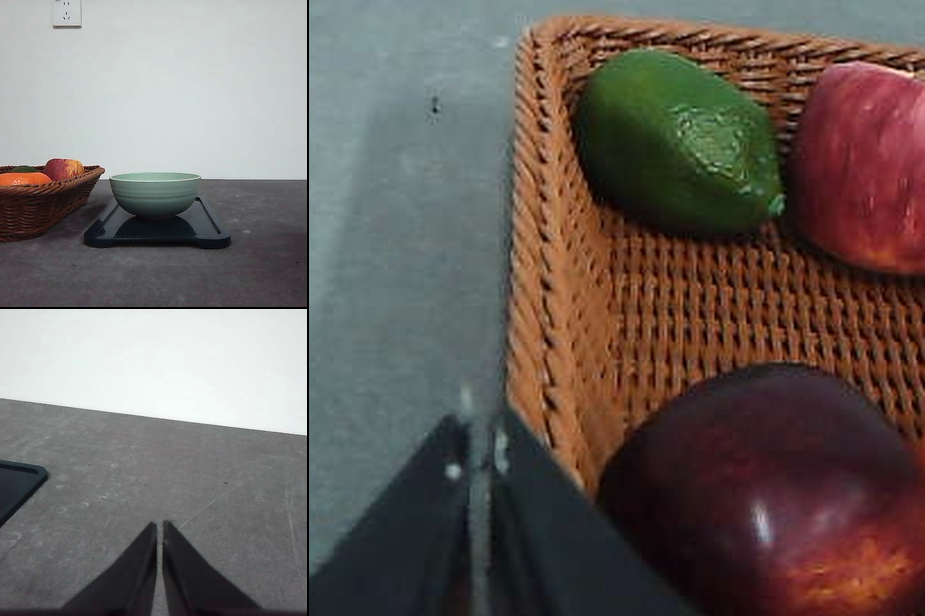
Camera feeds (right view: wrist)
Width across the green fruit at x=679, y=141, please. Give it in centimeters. 5.9 cm
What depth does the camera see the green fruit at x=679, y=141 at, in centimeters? 35.0 cm
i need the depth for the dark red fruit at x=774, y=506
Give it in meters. 0.196 m
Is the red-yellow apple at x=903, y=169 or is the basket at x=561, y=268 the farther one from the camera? the red-yellow apple
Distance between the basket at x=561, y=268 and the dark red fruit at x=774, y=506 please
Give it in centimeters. 8.1 cm
